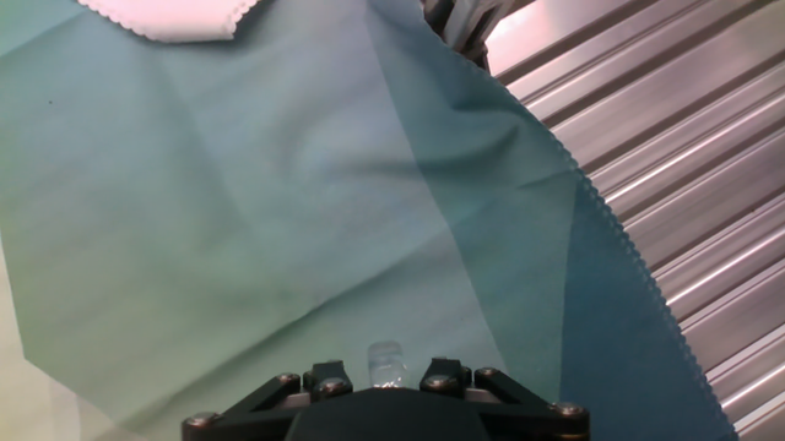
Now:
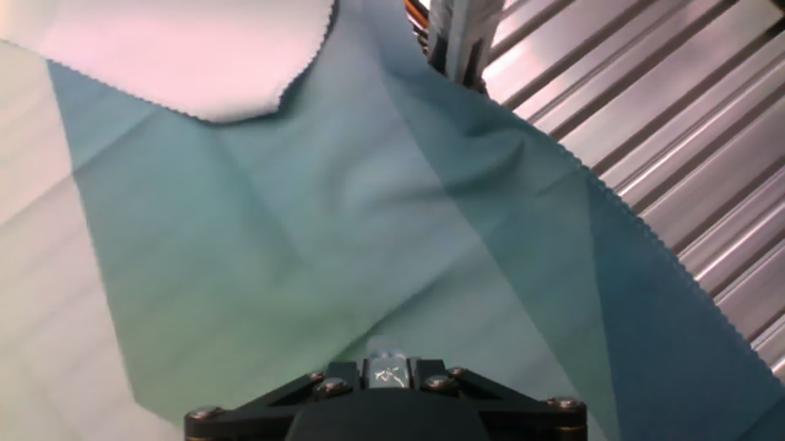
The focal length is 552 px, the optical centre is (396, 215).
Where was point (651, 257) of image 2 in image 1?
[627, 275]
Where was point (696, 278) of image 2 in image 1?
[668, 302]
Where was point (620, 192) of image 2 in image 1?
[608, 198]
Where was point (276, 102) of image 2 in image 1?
[232, 28]
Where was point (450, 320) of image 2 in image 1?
[401, 313]
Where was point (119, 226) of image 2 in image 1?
[25, 151]
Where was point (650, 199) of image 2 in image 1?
[640, 208]
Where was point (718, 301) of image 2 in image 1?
[685, 329]
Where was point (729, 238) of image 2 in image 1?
[711, 264]
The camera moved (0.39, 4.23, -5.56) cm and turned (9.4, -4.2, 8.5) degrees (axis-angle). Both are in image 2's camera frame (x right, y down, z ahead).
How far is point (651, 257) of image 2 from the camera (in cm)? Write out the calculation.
Same point in image 1: (627, 275)
Lens distortion: small
Without the rotation = (627, 275) rotated by (-9.4, 4.2, -8.5) degrees = (697, 332)
Parallax in y = 332 − 257 = 75 px
Pixels from centre = 332 − 215 = 117 px
Depth = (focal length × move down − pixels from centre × move ahead) / parallax = (552 × 4.23 − 117 × (-5.56)) / 75 = (2334.96 − (-650.52)) / 75 = 2985.48 / 75 = 39.8 cm
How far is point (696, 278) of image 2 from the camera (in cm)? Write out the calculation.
Same point in image 1: (668, 302)
Lens distortion: small
Without the rotation = (668, 302) rotated by (-9.4, 4.2, -8.5) degrees = (749, 355)
Parallax in y = 355 − 278 = 77 px
Pixels from centre = 355 − 215 = 140 px
Depth = (focal length × move down − pixels from centre × move ahead) / parallax = (552 × 4.23 − 140 × (-5.56)) / 77 = (2334.96 − (-778.4)) / 77 = 3113.36 / 77 = 40.4 cm
